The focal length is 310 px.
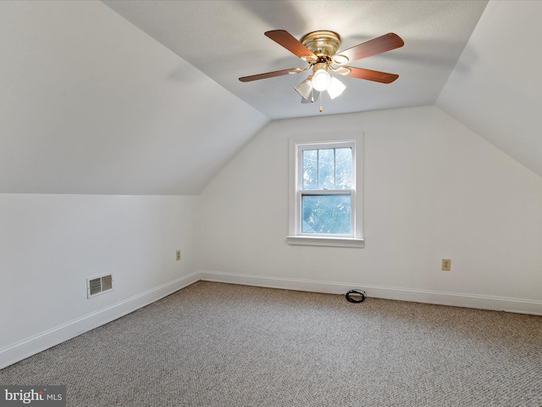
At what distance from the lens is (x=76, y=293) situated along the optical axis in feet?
8.38

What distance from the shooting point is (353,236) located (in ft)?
11.8

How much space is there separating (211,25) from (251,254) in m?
2.77

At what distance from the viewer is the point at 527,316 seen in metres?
2.90

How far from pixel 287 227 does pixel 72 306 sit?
230 centimetres

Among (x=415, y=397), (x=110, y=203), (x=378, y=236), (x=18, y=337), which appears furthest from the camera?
(x=378, y=236)

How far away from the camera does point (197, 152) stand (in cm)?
332

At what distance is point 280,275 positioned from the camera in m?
3.84

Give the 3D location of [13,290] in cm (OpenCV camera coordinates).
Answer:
(-178, 60, 212)

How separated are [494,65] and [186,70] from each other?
205cm

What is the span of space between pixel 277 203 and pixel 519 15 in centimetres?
279

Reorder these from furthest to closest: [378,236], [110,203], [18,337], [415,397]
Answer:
[378,236] > [110,203] > [18,337] > [415,397]

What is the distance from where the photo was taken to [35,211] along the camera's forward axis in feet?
7.42

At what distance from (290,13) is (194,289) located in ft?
10.3

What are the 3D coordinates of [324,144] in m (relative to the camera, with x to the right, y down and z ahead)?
(0.65, -0.71, 3.70)

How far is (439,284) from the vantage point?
3250 millimetres

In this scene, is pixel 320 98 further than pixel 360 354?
Yes

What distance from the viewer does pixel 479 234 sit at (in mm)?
3117

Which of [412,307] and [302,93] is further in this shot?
[412,307]

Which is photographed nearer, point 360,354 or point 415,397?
point 415,397

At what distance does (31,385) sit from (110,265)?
1141mm

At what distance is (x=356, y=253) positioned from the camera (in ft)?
11.6

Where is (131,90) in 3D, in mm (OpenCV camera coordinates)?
(-938, -761, 2068)
